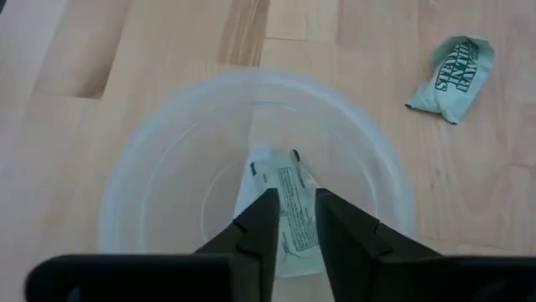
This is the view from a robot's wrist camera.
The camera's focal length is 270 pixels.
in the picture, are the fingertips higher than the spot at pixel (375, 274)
Yes.
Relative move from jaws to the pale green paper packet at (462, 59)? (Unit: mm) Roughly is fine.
Right by 93mm, up by 52mm and forward by 57mm.
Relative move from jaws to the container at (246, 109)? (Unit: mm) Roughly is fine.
Left by 24mm, up by 24mm and forward by 59mm.
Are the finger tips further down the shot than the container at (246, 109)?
Yes.
